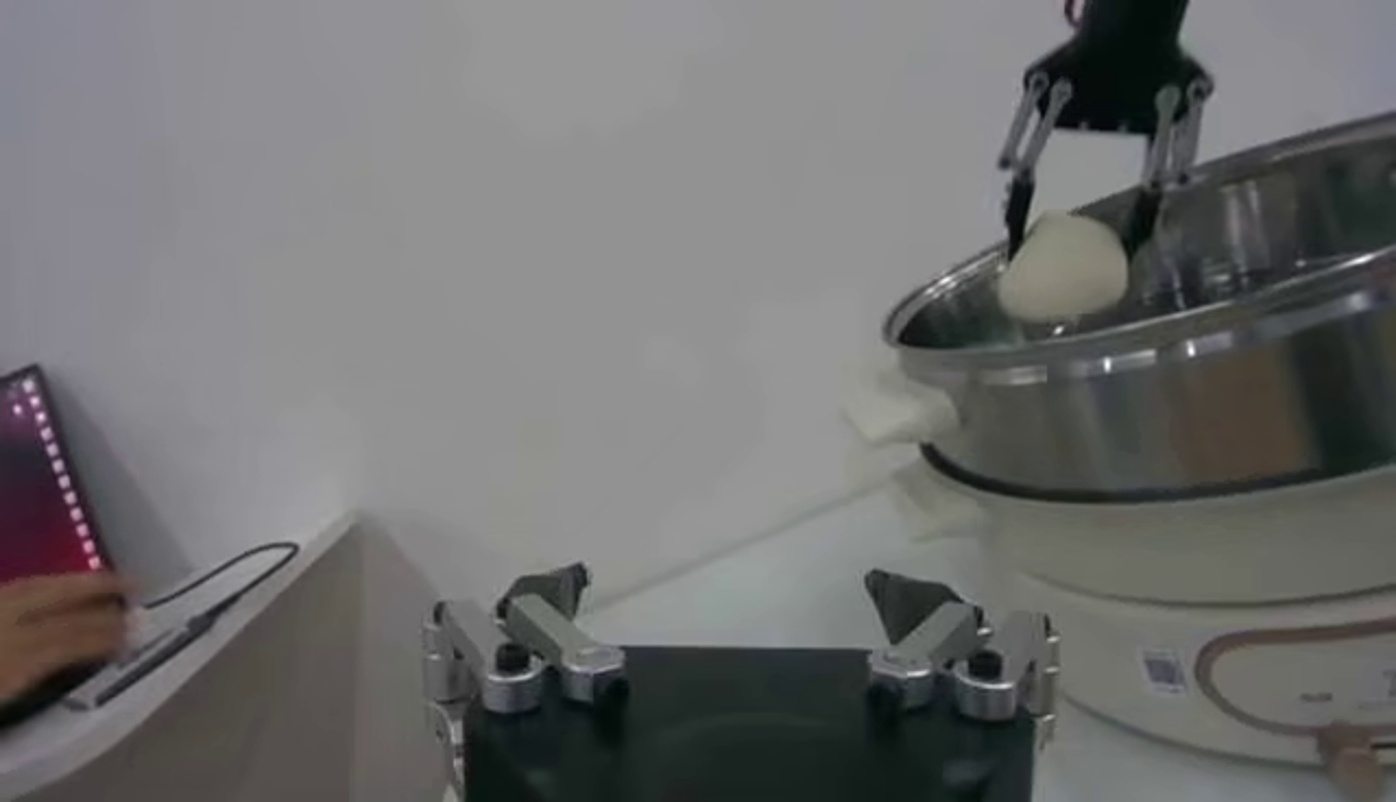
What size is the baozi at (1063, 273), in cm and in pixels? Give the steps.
Physical size ≈ 6.2 cm
Opposite edges: (1063, 212), (1063, 321)
Size in the image = 321 - 212 = 109 px
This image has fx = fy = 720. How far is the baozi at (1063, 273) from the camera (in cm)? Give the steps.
Depth = focal length × physical size / size in the image = 720 × 6.2 / 109 = 41.0 cm
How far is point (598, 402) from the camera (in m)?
0.708
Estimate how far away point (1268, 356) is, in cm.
25.6
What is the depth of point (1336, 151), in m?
0.403
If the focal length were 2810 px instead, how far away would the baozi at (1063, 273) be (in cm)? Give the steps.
Depth = focal length × physical size / size in the image = 2810 × 6.2 / 109 = 159.8 cm
